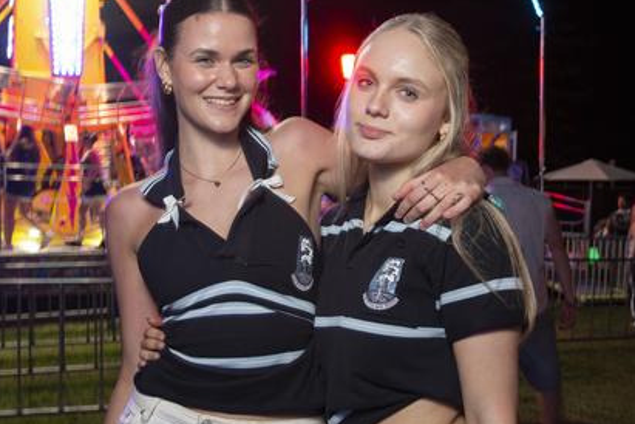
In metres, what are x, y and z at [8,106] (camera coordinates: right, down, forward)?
(-7.12, -2.44, 20.59)

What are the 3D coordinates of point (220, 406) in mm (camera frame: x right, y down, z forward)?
(-252, 502, 2308)

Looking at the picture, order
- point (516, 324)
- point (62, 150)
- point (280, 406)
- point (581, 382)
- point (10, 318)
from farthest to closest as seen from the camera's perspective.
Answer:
point (62, 150)
point (10, 318)
point (581, 382)
point (280, 406)
point (516, 324)

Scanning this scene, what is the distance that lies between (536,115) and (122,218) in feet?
129

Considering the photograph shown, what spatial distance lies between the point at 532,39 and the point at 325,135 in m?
40.1

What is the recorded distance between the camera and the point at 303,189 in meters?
2.58

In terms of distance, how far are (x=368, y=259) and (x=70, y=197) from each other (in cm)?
1542

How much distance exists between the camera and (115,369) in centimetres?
984

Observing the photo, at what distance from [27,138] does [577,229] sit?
18.8 meters

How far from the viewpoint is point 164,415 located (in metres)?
2.36

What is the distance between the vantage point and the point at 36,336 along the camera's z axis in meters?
11.7

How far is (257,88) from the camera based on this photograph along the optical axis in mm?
2707

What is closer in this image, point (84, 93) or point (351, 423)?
point (351, 423)

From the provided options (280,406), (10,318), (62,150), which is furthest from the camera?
(62,150)

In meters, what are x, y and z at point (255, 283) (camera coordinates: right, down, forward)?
(-0.16, 0.19, 2.33)

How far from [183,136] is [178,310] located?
0.58 m

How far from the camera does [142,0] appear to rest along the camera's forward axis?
36575mm

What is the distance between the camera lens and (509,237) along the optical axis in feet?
6.68

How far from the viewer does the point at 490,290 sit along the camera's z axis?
1.91 m

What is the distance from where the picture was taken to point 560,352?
1164cm

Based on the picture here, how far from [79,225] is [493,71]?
92.9 feet

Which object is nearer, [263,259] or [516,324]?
[516,324]
